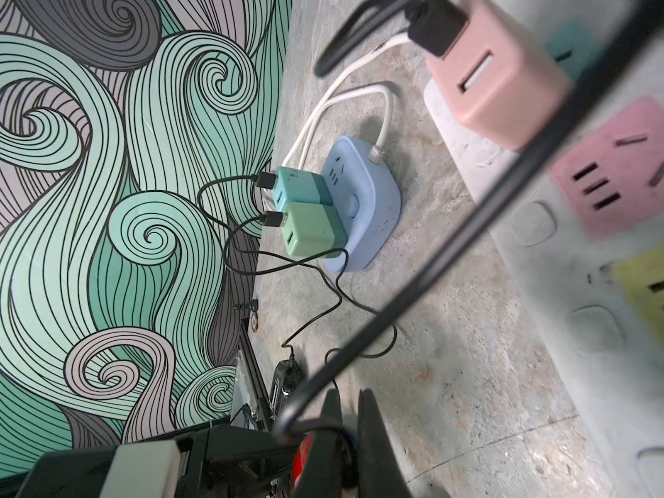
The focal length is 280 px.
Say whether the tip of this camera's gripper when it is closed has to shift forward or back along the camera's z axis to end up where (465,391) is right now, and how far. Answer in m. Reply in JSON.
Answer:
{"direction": "forward", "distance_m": 0.066}

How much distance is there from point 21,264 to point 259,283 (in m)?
0.370

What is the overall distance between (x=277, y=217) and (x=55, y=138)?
0.449 meters

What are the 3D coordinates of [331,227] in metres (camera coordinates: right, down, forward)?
(0.000, -0.017, 0.233)

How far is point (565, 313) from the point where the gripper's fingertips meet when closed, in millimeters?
86

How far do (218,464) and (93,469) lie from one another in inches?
3.46

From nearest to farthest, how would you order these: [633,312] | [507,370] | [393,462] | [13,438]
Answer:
[393,462] → [633,312] → [507,370] → [13,438]

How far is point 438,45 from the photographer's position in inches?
3.66

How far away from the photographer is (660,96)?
82 mm

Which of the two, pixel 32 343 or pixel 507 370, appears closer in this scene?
pixel 507 370

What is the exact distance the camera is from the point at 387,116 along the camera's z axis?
215mm

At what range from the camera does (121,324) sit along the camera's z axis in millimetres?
566

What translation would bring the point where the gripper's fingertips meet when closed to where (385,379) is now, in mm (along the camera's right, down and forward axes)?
(37, 46, 123)

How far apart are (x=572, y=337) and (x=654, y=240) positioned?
39 millimetres

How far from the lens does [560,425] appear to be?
123 mm

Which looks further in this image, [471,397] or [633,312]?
[471,397]

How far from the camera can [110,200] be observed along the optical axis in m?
0.491

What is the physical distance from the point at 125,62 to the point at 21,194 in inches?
9.62

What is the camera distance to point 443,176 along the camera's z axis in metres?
0.182

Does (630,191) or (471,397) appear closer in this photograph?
(630,191)

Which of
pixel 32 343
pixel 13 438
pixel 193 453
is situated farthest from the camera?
pixel 13 438

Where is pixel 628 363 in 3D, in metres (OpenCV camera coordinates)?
(0.096, 0.035, 0.086)

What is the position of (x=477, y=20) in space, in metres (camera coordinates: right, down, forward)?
(0.047, -0.068, 0.086)

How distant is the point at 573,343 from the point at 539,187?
57 millimetres

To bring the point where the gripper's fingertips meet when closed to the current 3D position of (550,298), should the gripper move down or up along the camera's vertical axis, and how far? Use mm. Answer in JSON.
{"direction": "up", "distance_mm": 32}

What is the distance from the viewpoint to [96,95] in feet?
1.446

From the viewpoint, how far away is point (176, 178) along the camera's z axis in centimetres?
52.1
